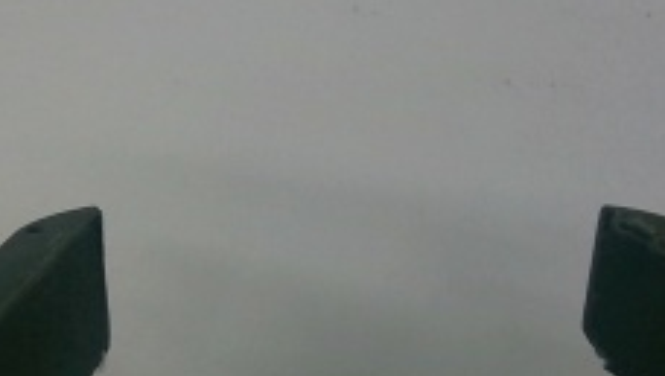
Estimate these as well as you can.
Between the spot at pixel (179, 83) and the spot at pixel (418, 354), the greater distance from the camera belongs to the spot at pixel (179, 83).
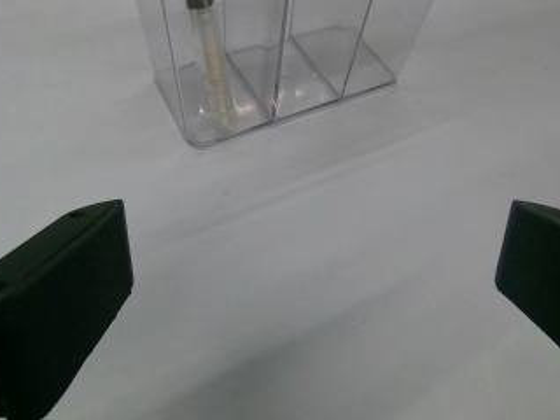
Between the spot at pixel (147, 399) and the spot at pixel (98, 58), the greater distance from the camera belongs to the spot at pixel (98, 58).
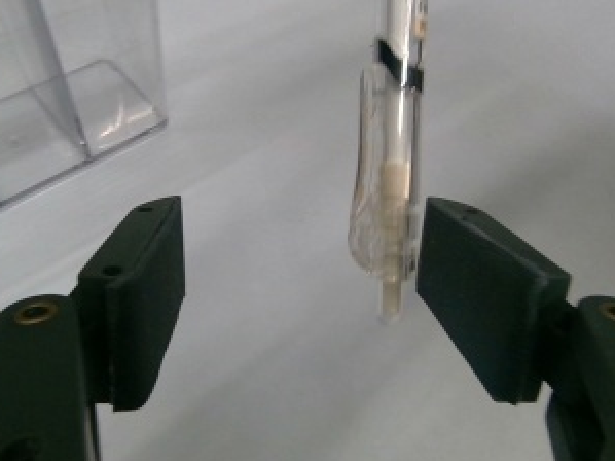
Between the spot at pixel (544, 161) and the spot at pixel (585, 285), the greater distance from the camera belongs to the spot at pixel (544, 161).
